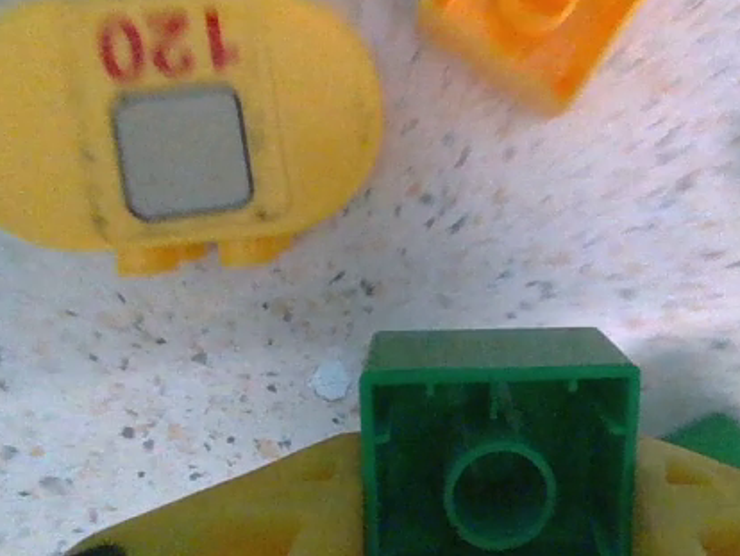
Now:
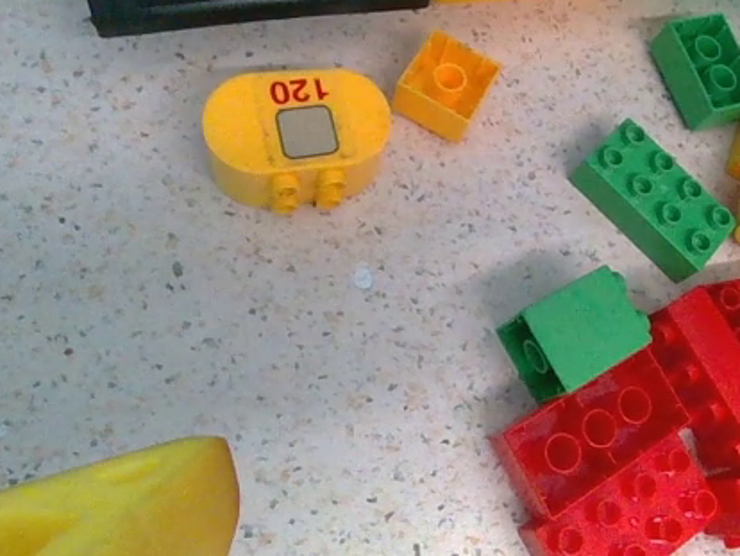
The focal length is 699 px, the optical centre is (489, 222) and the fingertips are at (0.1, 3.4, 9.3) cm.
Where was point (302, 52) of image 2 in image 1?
out of view
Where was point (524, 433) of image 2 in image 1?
out of view
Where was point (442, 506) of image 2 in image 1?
out of view
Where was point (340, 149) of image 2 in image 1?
[257, 198]
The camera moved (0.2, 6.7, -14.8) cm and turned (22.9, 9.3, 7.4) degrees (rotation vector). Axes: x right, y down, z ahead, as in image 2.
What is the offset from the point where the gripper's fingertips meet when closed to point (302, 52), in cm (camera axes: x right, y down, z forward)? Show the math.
Same point in image 1: out of view, so can't triangulate
Depth ≈ 28.3 cm
Right of the camera = (x - centre x) · depth / focal length = (302 - 489) · 28.3 / 699 = -7.6 cm
Down from the camera = (y - centre y) · depth / focal length = (52 - 222) · 28.3 / 699 = -6.9 cm
From the fingertips = (right, down, depth) - fingertips = (-7.6, -6.9, 28.3) - (0.1, 3.4, 9.3) = (-7.7, -10.3, 19.0) cm
Would closing now pinch that exact spot? no
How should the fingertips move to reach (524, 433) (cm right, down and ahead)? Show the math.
Same point in image 1: out of view, so can't triangulate
Depth ≈ 23.6 cm
Right of the camera = (x - centre x) · depth / focal length = (524 - 489) · 23.6 / 699 = 1.2 cm
Down from the camera = (y - centre y) · depth / focal length = (433 - 222) · 23.6 / 699 = 7.1 cm
From the fingertips = (right, down, depth) - fingertips = (1.2, 7.1, 23.6) - (0.1, 3.4, 9.3) = (1.1, 3.7, 14.3) cm
Would closing now pinch that exact spot? no
